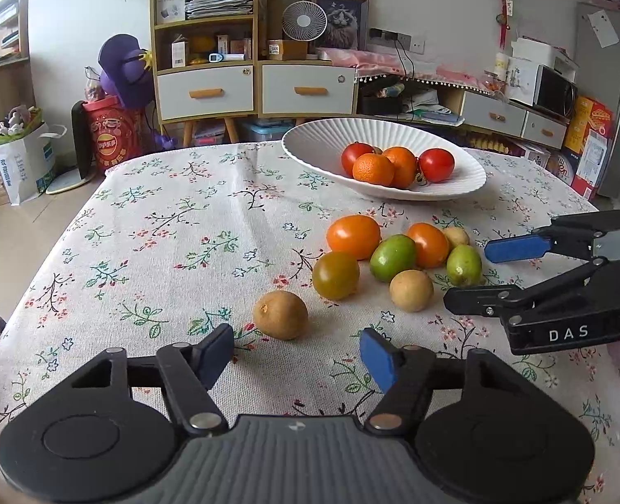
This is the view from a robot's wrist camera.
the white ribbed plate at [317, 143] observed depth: 32.2 centimetres.
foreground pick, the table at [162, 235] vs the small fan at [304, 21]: The table.
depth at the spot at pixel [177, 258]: 20.5 centimetres.
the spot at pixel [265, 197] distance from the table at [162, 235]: 9.5 centimetres.
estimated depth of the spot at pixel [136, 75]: 88.7 centimetres.
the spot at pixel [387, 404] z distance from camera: 6.7 centimetres.
